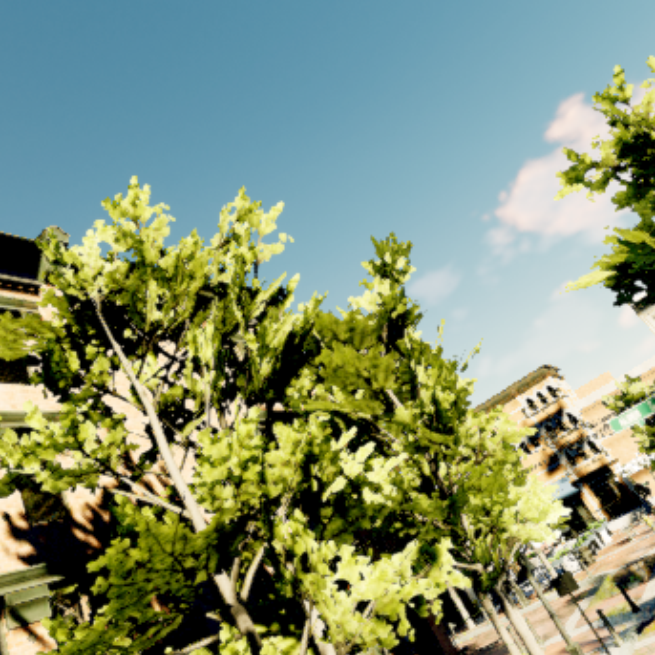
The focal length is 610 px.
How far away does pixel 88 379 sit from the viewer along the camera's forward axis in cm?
946

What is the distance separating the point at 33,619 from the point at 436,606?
650 centimetres

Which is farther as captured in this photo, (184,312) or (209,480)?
(184,312)

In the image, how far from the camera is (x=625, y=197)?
47.4 ft

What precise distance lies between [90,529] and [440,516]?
766cm

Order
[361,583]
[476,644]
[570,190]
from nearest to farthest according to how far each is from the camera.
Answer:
[361,583]
[570,190]
[476,644]

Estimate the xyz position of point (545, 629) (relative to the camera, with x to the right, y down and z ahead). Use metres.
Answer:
(8.11, 11.41, 25.66)

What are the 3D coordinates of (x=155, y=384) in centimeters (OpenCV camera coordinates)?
(-303, 96, 1043)

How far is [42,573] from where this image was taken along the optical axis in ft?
34.4

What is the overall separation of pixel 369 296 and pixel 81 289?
9.87 meters

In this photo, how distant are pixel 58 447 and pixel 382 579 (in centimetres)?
439

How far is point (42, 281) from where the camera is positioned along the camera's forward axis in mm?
14506

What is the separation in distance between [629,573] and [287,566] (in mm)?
23512

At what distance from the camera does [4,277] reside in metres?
13.6

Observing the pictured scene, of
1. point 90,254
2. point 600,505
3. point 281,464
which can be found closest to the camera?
point 281,464

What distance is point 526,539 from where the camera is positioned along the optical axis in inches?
579

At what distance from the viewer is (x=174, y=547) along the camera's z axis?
7.05m

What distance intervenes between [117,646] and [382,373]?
31.8 feet

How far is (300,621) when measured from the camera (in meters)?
10.2

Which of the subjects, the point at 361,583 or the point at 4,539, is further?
the point at 4,539

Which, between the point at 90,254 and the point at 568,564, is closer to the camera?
the point at 90,254

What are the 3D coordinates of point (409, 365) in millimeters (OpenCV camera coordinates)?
(2066, 936, 16740)

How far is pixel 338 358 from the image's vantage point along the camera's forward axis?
1578 cm
